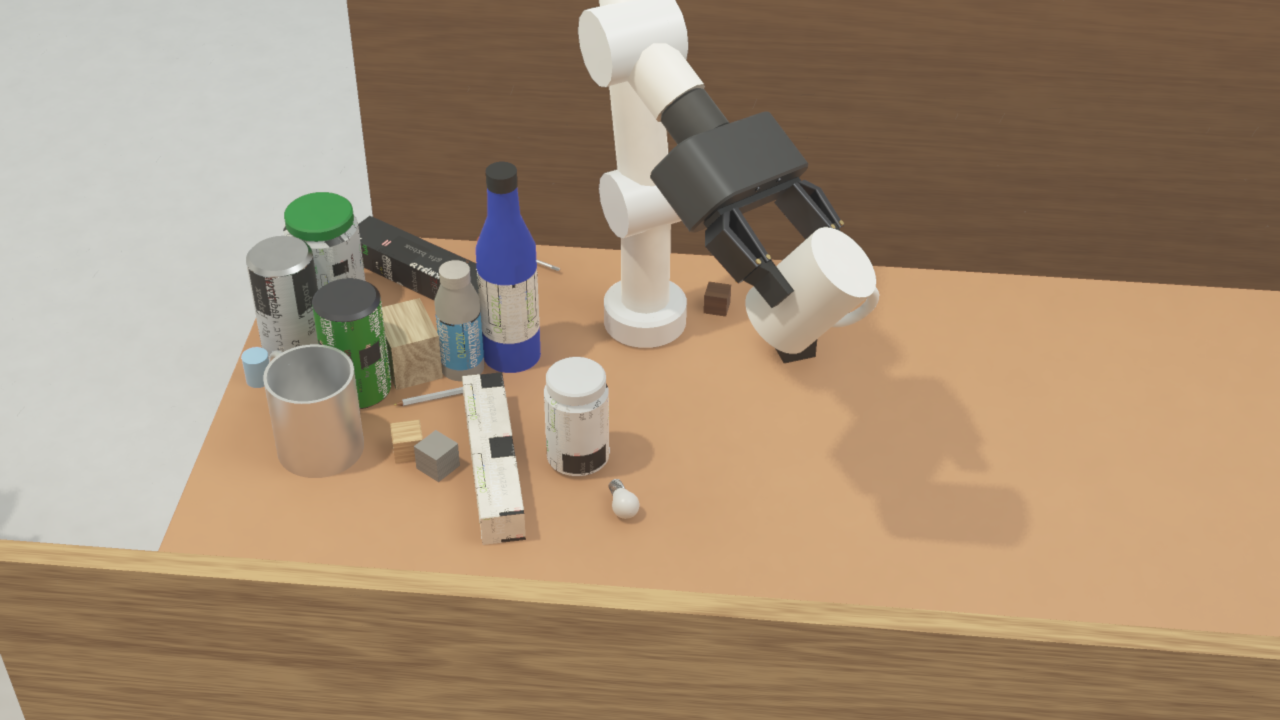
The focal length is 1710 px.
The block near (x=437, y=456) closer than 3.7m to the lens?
yes

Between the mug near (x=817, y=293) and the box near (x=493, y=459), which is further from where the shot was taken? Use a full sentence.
As for the box near (x=493, y=459) and the mug near (x=817, y=293), the farther away is the box.

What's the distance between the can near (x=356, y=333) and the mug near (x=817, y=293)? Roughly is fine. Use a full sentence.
Measured in 3D, the distance from the can near (x=356, y=333) to the mug near (x=817, y=293) is 0.5m.

